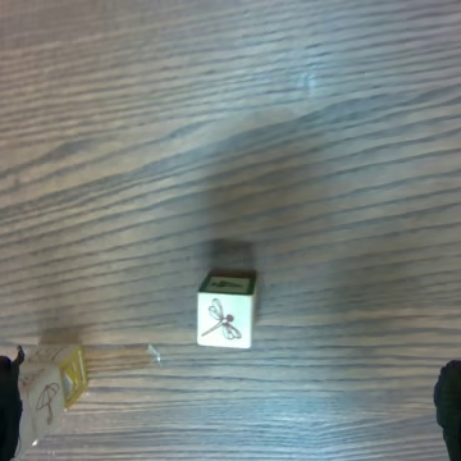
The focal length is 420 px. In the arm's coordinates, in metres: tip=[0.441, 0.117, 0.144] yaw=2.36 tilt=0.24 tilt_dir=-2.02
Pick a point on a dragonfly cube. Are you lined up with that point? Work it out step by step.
Dragonfly cube: at (226, 296)
Where the gripper would land: (260, 237)
Error right in the image ≈ -0.016 m
Error up in the image ≈ -0.026 m
Image right, in the arm's axes = (cos(yaw), sin(yaw)) = (cos(2.36), sin(2.36)) = (-0.710, 0.704)
Image up, in the arm's axes = (-sin(yaw), cos(yaw)) = (-0.704, -0.710)
Move = error right * image right + error up * image up = -0.016 * (-0.710, 0.704) + (-0.026) * (-0.704, -0.710) = (0.030, 0.007) m
Target = tip + move = (0.441, 0.117) + (0.030, 0.007) = (0.471, 0.124) m
Length of the move = sqrt(0.030^2 + 0.007^2) = 0.031 m
Lined up (within 0.02 m)? 0.031 >= 0.02, so no
